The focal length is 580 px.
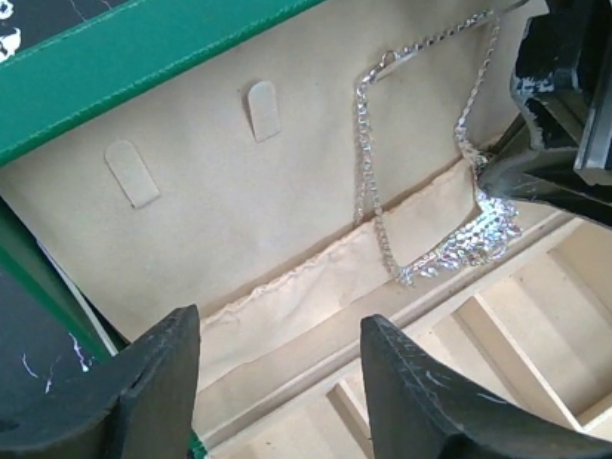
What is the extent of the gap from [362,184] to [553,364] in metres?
0.17

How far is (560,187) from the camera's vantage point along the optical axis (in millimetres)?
205

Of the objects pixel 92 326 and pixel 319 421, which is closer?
pixel 92 326

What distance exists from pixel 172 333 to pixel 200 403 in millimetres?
138

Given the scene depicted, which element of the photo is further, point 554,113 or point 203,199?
point 203,199

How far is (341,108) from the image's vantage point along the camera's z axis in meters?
0.18

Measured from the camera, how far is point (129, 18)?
0.13 metres

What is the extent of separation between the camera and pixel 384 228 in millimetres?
233

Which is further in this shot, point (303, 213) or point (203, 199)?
point (303, 213)

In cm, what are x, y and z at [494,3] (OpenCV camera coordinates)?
(5.9, -7.1, 18.5)

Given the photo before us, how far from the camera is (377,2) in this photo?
0.16m

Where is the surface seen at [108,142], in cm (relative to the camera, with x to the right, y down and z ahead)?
(-4.8, -2.1, 14.1)

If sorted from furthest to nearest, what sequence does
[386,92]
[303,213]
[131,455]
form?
[303,213] → [386,92] → [131,455]

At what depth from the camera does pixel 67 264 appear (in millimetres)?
158

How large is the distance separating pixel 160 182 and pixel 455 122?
0.378 ft

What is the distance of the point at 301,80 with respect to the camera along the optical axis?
0.530 ft

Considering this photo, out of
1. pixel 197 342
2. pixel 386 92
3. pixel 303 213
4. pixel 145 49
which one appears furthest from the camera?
pixel 303 213

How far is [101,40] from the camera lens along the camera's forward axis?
123mm

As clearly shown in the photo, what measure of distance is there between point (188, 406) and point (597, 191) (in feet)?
0.48

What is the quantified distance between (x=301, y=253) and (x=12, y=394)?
19.2 cm

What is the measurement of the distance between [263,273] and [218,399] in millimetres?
67

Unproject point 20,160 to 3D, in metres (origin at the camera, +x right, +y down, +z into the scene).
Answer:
(-0.065, -0.016, 0.130)

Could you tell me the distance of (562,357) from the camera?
0.31 meters
